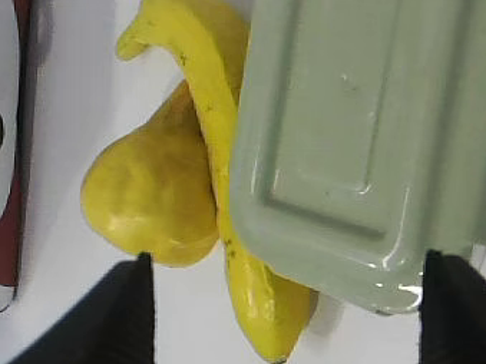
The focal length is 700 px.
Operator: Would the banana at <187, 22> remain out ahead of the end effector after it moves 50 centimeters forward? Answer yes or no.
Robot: No.
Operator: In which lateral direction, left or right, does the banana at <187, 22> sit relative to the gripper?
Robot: Left.
